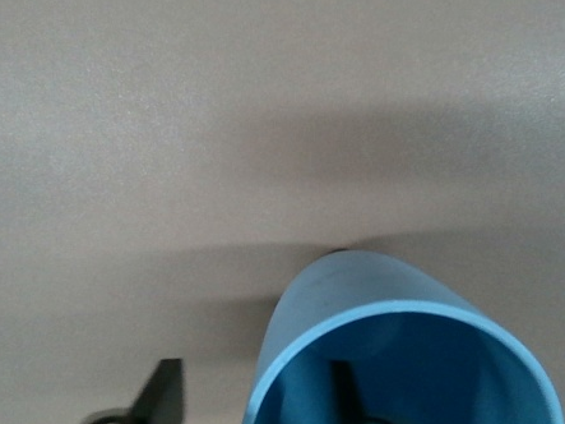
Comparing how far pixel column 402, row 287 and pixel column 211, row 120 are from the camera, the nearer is pixel column 402, row 287.
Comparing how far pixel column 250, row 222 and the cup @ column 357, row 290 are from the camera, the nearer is the cup @ column 357, row 290.
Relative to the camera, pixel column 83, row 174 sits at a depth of 20 cm.
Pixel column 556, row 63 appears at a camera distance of 20 cm.
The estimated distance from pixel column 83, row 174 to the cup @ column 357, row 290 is 13 cm.
